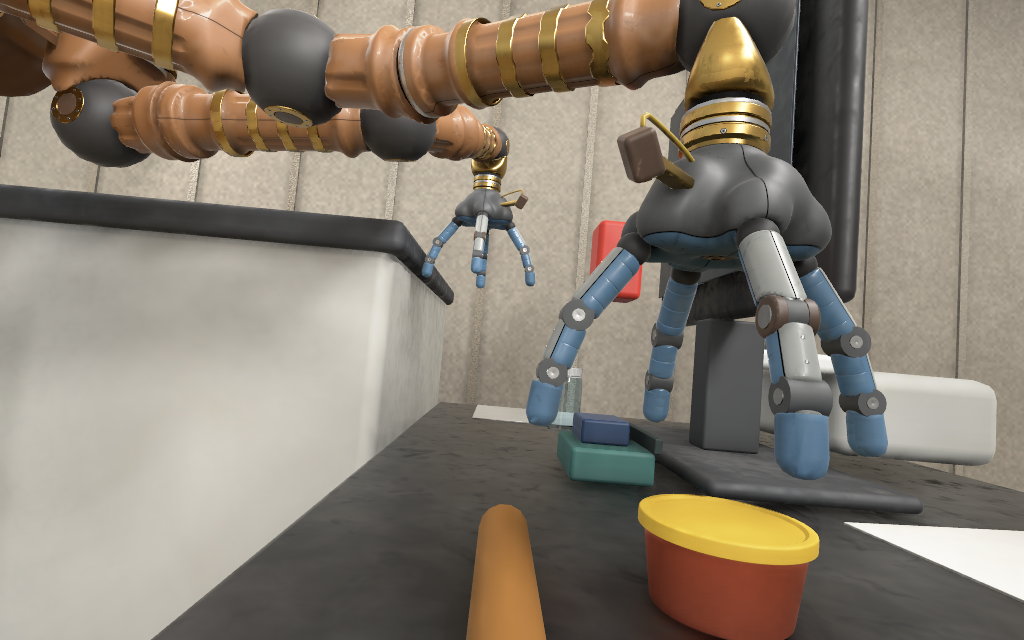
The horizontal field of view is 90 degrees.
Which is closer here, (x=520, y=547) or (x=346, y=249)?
(x=520, y=547)

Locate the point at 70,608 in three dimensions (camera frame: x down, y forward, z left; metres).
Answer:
(0.491, 0.879, 0.751)

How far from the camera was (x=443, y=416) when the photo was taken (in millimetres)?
1120

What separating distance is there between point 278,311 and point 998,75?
9.705ft

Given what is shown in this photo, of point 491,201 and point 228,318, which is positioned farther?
point 491,201

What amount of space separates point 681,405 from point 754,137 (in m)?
1.86

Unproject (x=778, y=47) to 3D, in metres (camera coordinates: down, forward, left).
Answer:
(-0.188, 0.357, -0.184)

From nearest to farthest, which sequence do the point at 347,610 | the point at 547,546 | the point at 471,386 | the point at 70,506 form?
1. the point at 347,610
2. the point at 547,546
3. the point at 70,506
4. the point at 471,386

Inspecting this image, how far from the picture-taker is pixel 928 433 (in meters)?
0.82

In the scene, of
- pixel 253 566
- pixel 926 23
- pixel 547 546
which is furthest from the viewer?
pixel 926 23

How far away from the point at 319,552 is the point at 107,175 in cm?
237.6

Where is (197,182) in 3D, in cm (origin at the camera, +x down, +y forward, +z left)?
(-54.8, 206.0, 125.4)

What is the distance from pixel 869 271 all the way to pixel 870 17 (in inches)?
42.83

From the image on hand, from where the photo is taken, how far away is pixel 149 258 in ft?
3.02

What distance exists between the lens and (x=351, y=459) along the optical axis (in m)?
0.91

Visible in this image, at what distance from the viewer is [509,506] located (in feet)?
1.24

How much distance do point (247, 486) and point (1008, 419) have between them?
2742 millimetres

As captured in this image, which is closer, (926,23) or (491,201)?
(491,201)

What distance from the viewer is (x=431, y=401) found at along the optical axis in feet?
5.56

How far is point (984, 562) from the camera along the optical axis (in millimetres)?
445

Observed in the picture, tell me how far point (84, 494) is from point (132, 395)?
7.27 inches

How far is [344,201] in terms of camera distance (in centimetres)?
207.7

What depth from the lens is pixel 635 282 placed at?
65.7 centimetres
